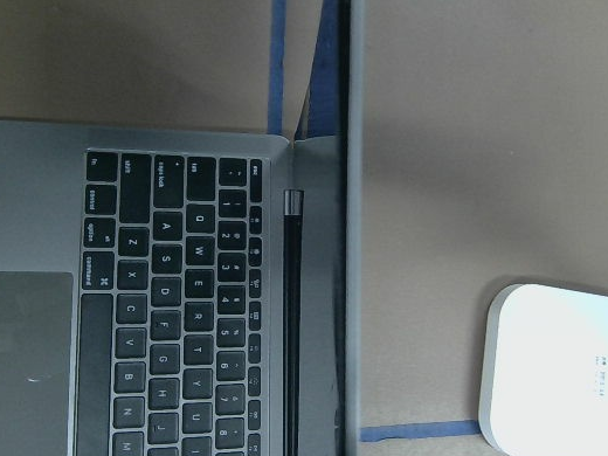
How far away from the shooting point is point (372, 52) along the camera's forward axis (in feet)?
1.273

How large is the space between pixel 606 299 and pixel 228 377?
28.7cm

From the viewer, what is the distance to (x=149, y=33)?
0.346 meters

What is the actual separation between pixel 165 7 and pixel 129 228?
0.472 ft

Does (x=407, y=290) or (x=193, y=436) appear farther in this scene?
(x=407, y=290)

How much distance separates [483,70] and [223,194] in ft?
0.724

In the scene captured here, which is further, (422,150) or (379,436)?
(422,150)

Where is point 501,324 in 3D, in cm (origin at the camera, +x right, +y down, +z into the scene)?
(13.9, 6.8, 38.2)

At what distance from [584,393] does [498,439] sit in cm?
7.7

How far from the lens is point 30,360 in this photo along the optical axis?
303 millimetres

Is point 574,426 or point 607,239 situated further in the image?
point 607,239

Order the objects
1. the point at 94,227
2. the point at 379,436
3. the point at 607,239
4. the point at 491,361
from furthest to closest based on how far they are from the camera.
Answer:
1. the point at 607,239
2. the point at 491,361
3. the point at 379,436
4. the point at 94,227

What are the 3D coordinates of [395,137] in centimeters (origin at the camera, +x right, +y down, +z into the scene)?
(6.5, -6.4, 38.6)

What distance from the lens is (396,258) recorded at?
1.231ft

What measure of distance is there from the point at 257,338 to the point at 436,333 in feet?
0.419

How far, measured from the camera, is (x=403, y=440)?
361 mm

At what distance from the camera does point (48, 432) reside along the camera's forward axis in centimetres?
30.1

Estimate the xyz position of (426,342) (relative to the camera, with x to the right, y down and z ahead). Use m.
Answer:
(0.085, 0.079, 0.374)

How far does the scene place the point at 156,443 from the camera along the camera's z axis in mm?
314

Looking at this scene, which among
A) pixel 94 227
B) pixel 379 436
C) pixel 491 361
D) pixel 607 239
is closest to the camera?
pixel 94 227

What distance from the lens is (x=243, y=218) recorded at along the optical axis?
0.344 metres

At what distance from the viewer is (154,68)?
0.344m

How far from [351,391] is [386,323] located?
26.0 centimetres
